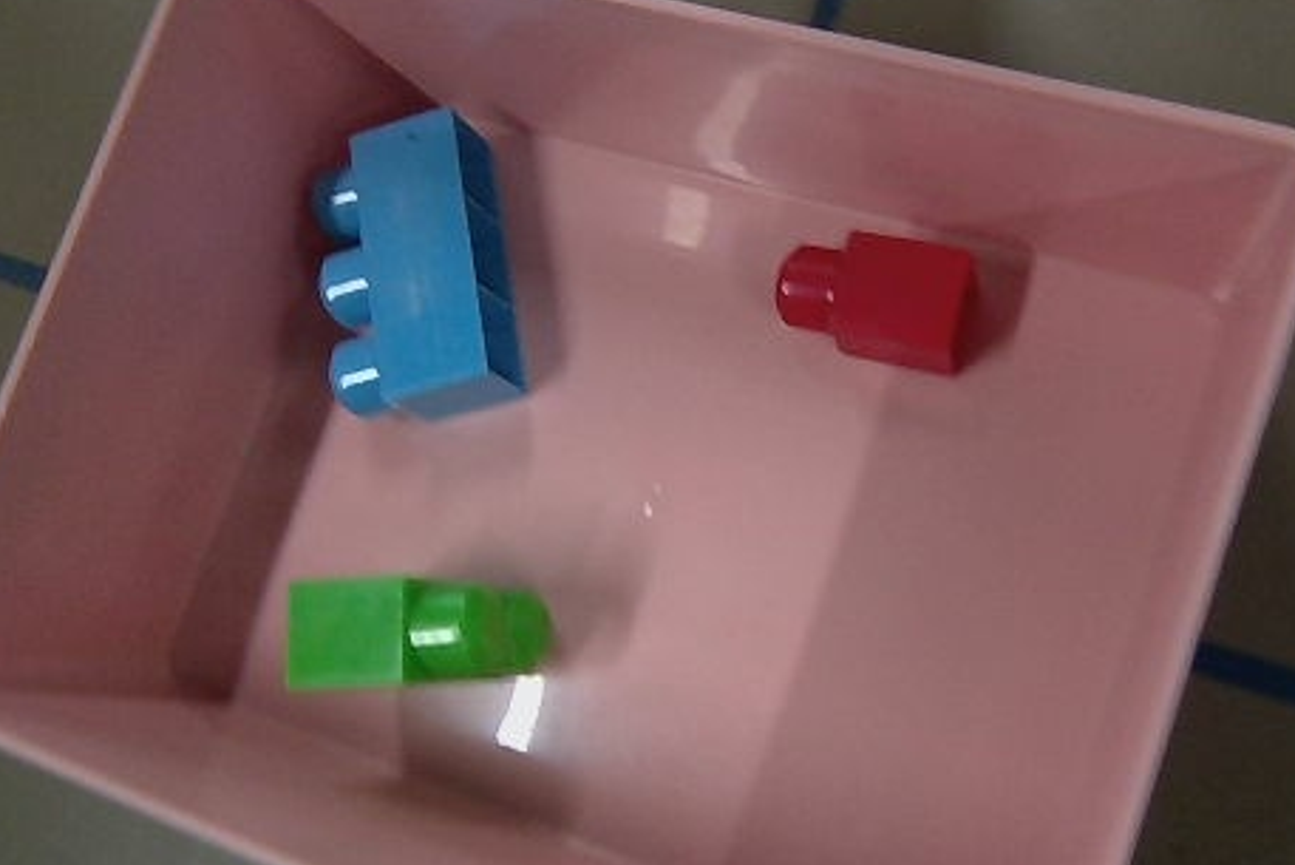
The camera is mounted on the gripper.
Q: If the gripper is at the image centre, which way, right or left, must it move in the image to get away from the green block seen at (x=361, y=633)?
a. left
b. right
A: b. right
Q: To get the blue block seen at (x=423, y=273) centred in the shot as soon as possible, should the camera turn right or left?
a. right
b. left
A: b. left
Q: If you guide a person sharing the camera's view toward the green block seen at (x=361, y=633) by clock directions, with 12 straight ahead, is it closer to 9 o'clock or 3 o'clock?
a. 3 o'clock
b. 9 o'clock
A: b. 9 o'clock
